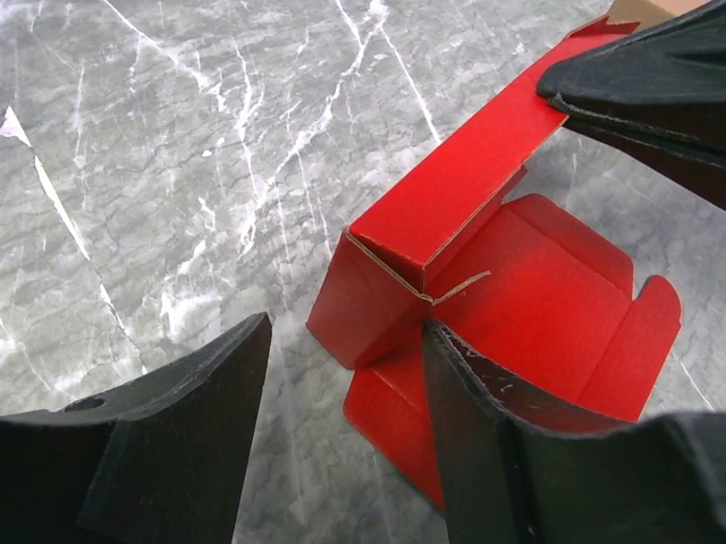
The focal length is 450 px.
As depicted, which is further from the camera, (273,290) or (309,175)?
(309,175)

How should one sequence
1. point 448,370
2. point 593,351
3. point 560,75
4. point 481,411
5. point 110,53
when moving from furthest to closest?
1. point 110,53
2. point 593,351
3. point 560,75
4. point 448,370
5. point 481,411

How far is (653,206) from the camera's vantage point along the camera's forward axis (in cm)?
25.3

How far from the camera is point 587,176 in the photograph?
0.840 feet

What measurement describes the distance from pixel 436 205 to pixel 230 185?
5.14 inches

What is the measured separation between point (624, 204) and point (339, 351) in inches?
7.45

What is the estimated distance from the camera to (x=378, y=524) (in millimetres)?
153

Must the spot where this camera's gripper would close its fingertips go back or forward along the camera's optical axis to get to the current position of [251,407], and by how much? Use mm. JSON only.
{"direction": "back", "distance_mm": 20}

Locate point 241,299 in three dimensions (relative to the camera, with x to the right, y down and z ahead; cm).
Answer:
(-5.0, 1.0, 18.6)

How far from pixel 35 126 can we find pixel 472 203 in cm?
21.6

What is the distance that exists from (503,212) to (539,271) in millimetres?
36

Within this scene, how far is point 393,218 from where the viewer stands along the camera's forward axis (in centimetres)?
11.3

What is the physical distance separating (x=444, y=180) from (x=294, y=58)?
0.624ft

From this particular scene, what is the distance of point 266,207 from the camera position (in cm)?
21.0

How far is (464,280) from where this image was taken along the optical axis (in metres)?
0.203

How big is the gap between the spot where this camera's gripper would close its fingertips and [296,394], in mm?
40

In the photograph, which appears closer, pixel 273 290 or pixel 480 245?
pixel 273 290

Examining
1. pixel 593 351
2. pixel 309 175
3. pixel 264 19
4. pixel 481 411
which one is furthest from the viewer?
pixel 264 19

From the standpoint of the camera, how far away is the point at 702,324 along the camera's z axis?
21.7cm

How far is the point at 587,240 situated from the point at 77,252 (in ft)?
0.787

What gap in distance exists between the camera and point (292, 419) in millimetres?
166

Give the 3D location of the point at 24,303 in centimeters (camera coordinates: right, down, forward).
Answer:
(-13.1, 1.1, 17.1)

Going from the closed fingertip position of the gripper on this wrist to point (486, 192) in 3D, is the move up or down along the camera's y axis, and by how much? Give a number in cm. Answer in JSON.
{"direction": "up", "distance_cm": 4.0}

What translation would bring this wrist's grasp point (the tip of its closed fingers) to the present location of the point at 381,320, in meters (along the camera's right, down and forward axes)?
(0.012, -0.004, -0.019)

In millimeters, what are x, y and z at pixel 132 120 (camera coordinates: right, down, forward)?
(-116, -78, 223)

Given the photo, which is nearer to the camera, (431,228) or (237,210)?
(431,228)

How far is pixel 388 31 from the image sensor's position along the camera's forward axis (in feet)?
0.965
